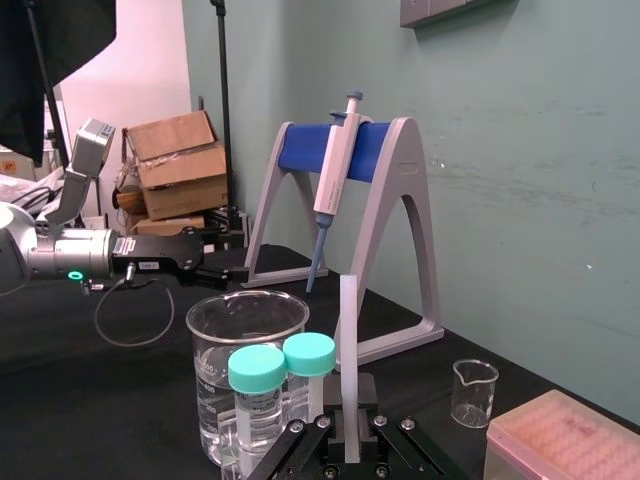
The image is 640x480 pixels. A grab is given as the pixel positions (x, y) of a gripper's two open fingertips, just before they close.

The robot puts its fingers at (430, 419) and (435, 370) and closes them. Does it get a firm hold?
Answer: No

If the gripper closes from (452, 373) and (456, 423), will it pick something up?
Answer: Yes

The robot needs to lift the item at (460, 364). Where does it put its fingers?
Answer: [[438, 389], [506, 406]]

